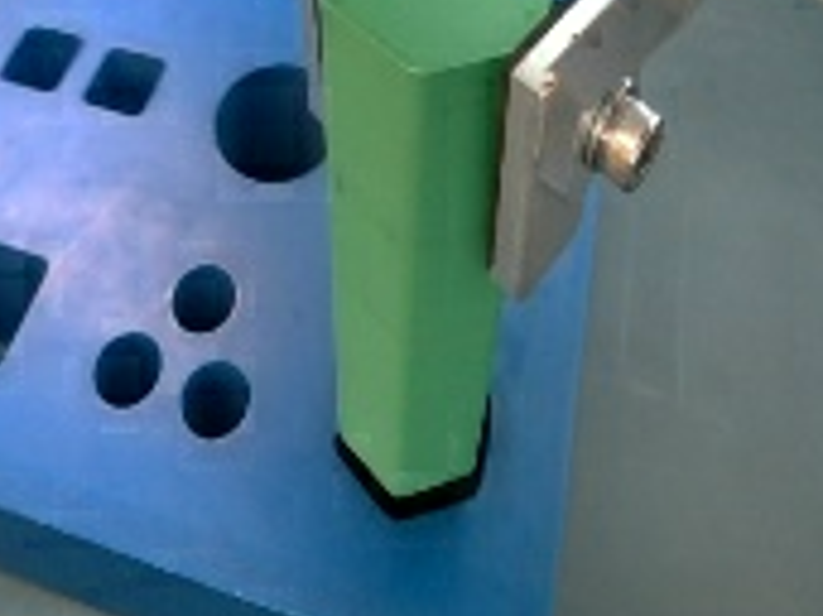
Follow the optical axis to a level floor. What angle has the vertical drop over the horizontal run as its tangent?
Around 54 deg.
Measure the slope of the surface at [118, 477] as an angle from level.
Around 0 deg.
